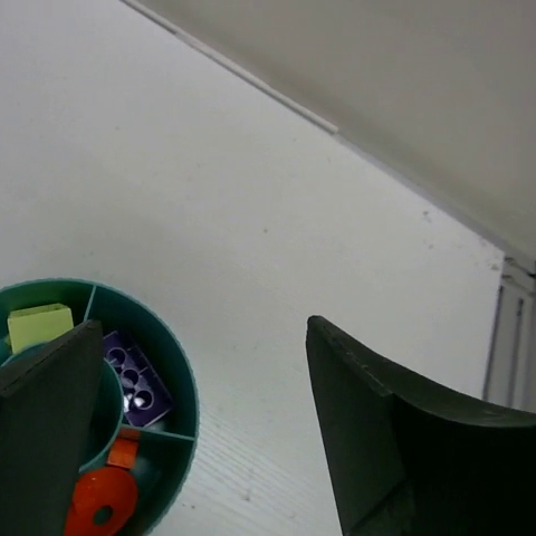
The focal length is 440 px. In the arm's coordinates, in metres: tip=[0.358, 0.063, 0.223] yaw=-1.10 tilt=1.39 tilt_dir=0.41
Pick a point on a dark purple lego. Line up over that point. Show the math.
Dark purple lego: at (146, 396)
Going straight down, the gripper lands at: (139, 415)
Error right in the image ≈ 0.004 m
Error up in the image ≈ 0.012 m
Image right, in the arm's axes = (cos(yaw), sin(yaw)) = (cos(-1.10), sin(-1.10)) = (0.454, -0.891)
Image up, in the arm's axes = (-sin(yaw), cos(yaw)) = (0.891, 0.454)
Move = error right × image right + error up × image up = 0.004 × (0.454, -0.891) + 0.012 × (0.891, 0.454) = (0.013, 0.002) m
Target = tip + move = (0.358, 0.063) + (0.013, 0.002) = (0.371, 0.065) m
Length of the move = √(0.013² + 0.002²) = 0.013 m
Lined up to begin with (within 0.02 m)? 0.013 < 0.02, so yes
